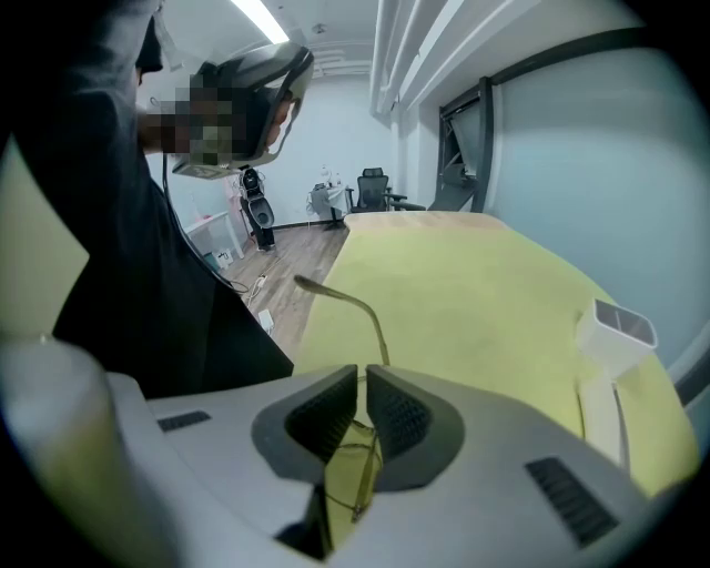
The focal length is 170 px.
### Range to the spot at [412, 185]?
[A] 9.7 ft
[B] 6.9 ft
B

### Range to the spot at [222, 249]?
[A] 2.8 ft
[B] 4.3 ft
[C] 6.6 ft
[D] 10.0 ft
C

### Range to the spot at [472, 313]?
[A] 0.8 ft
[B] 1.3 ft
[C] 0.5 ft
A

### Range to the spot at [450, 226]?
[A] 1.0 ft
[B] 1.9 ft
B

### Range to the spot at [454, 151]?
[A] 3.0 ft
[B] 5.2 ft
B

